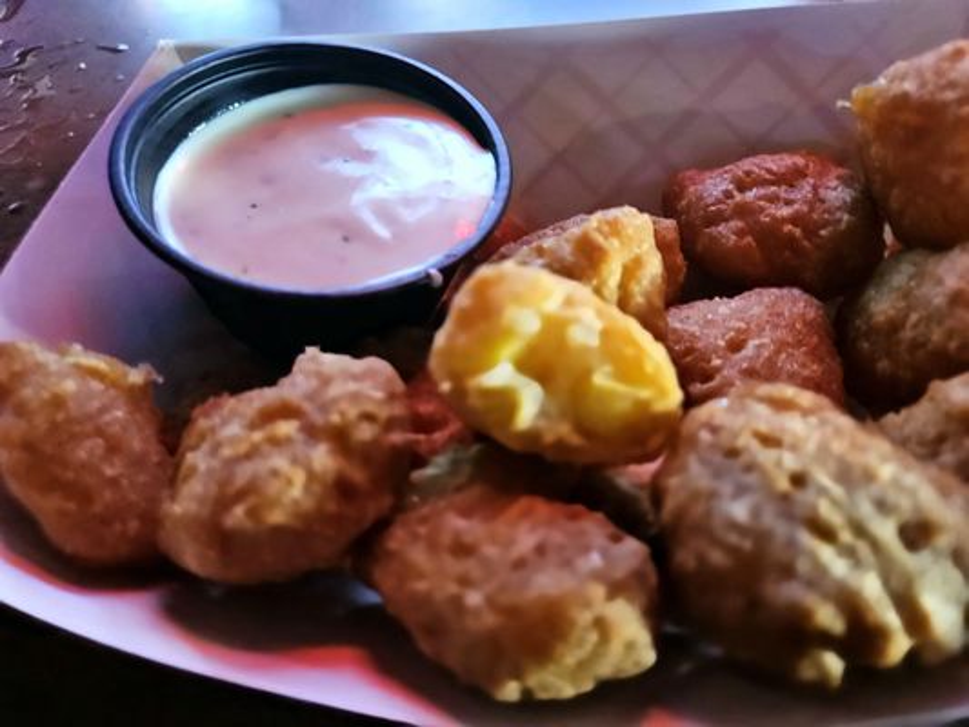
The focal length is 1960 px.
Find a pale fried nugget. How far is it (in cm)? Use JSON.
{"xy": [519, 591], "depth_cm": 26.3}
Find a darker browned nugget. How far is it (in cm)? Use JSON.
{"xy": [777, 222], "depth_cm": 33.8}
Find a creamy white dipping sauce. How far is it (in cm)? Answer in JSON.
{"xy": [322, 186], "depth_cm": 33.8}
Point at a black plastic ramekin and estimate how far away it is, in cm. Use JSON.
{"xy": [251, 82], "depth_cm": 35.5}
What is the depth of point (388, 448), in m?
0.286
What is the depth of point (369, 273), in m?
0.325
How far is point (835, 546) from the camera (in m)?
0.263
